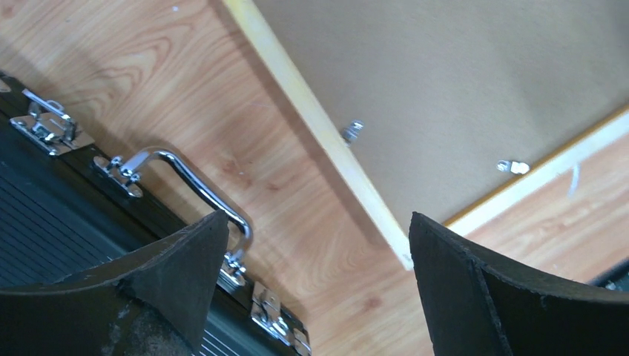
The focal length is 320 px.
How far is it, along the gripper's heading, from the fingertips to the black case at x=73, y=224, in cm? 1.2 cm more.
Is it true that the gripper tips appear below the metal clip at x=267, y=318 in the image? No.
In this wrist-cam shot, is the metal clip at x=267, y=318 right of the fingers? no
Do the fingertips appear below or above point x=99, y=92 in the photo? In the photo, the fingertips are below point x=99, y=92.
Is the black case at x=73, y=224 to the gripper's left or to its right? That's left.
